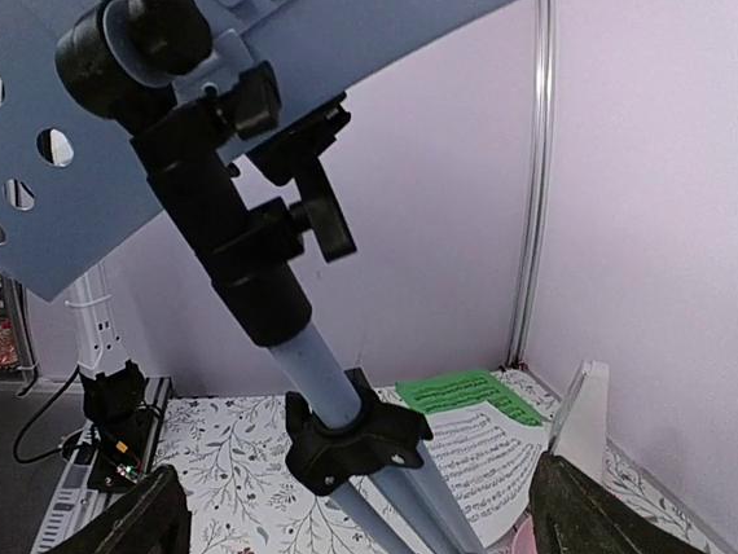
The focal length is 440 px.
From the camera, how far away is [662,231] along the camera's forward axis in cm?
56.7

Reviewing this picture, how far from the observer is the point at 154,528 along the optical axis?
76 millimetres

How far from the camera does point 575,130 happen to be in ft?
2.429

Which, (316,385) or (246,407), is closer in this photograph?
(316,385)

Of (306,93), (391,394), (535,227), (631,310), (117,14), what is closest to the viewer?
(117,14)

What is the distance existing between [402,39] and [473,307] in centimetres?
80.9

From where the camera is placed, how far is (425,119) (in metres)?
0.760

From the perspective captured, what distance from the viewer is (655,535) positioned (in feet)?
0.185

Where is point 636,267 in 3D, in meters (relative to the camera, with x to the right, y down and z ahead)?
(0.431, -0.013, 0.624)

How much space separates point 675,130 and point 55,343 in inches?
44.18

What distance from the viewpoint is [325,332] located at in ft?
2.735

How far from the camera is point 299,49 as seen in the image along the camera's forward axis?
0.440 feet

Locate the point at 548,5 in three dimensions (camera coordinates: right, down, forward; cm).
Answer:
(37.3, -55.1, 73.6)

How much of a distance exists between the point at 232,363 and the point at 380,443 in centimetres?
68.8

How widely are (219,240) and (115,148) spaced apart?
0.081 metres

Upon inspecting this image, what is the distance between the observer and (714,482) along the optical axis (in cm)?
44.6

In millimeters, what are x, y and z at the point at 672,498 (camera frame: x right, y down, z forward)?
(448, 328, 488)

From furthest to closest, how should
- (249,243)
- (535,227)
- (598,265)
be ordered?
(535,227)
(598,265)
(249,243)

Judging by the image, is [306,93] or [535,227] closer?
[306,93]

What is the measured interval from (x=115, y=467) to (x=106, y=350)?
172 millimetres

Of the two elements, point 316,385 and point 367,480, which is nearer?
point 316,385

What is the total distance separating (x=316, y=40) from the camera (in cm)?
13.3

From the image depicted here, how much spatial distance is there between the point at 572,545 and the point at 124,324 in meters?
0.813
